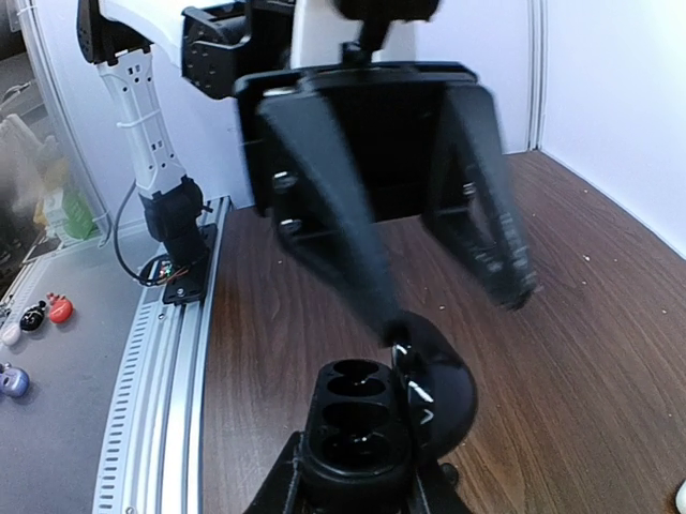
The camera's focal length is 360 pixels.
true distance the spot at (412, 284) to the spot at (490, 301) - 10.2 cm
the spot at (530, 456) depth from viewpoint - 25.9 cm
deeper object, the spot at (412, 284) vs the spot at (534, 308) - The spot at (412, 284)
the spot at (49, 364) z distance from camera - 40.4 cm
